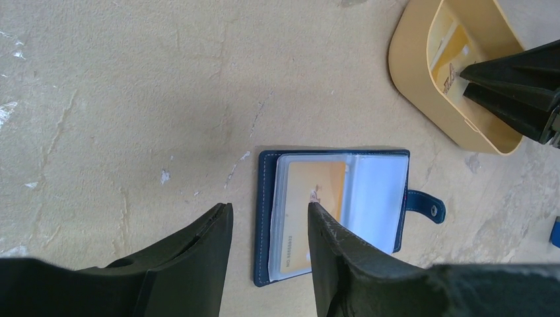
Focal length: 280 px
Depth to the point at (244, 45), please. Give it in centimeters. 18.8cm
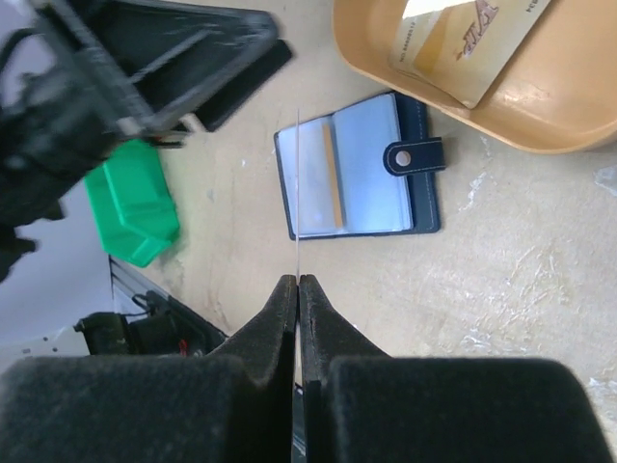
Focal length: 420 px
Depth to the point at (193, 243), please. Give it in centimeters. 57.1cm
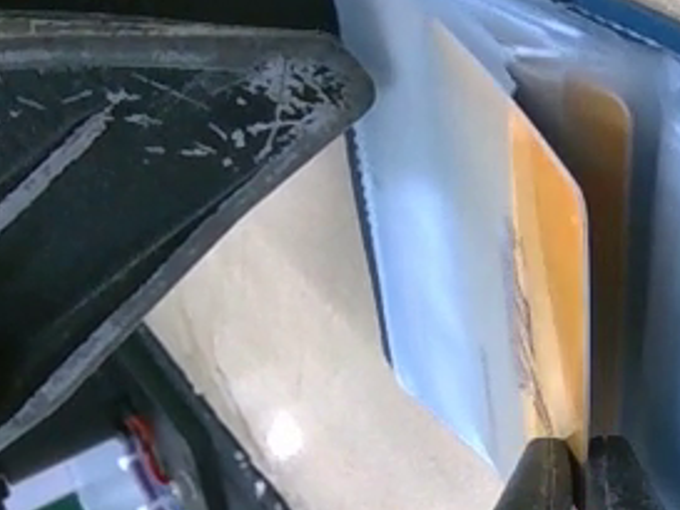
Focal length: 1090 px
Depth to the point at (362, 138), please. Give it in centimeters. 19.1cm
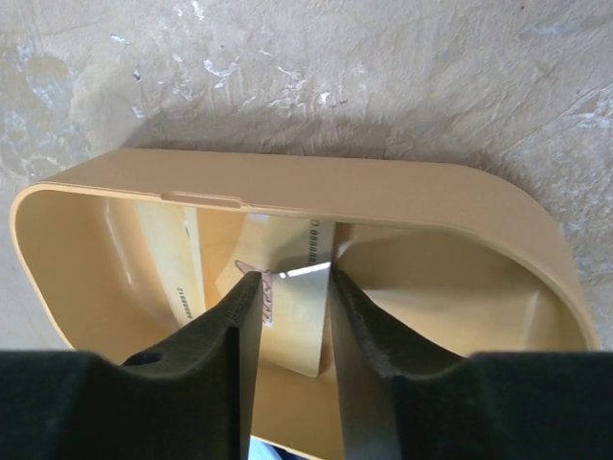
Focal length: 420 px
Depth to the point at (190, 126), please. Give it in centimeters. 15.1cm
